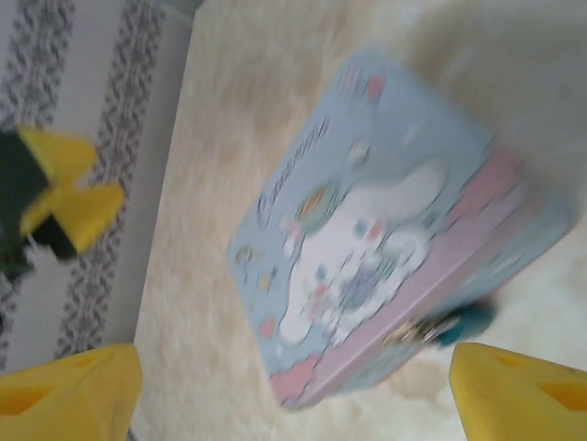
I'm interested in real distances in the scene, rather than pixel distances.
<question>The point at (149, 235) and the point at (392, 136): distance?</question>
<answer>59.4 cm</answer>
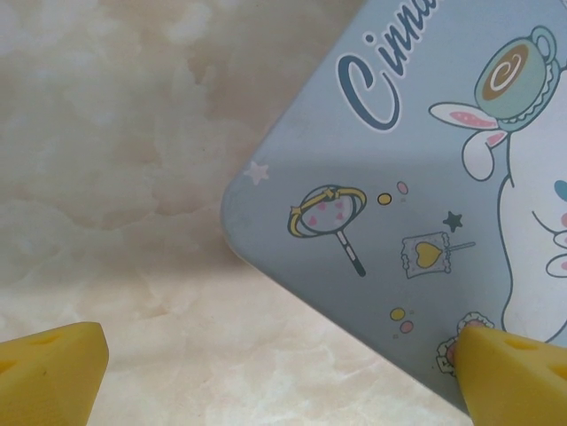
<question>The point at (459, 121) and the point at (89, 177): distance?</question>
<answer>14.5 cm</answer>
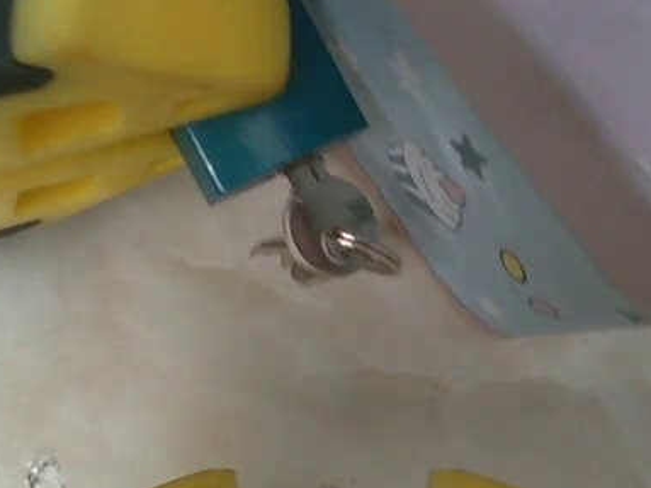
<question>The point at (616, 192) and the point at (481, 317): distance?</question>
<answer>6.6 cm</answer>
